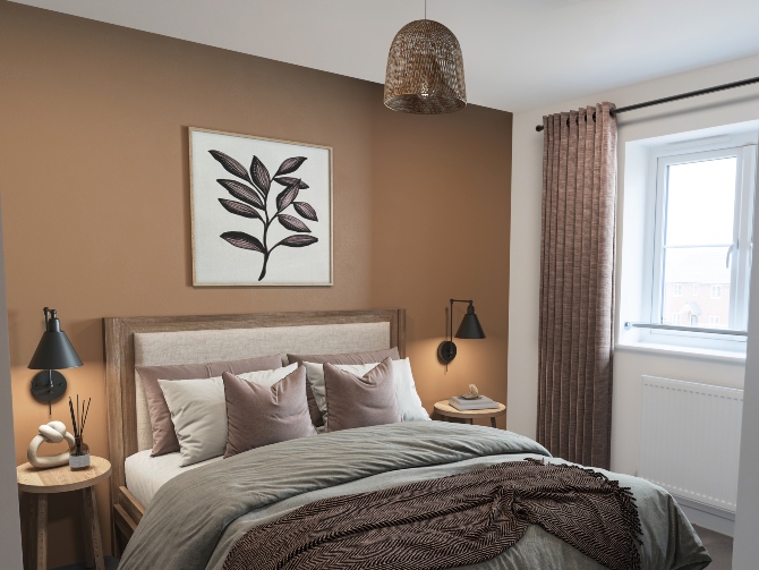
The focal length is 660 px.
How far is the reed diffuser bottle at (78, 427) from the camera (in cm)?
297.9
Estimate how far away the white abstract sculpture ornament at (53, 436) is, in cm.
295.3
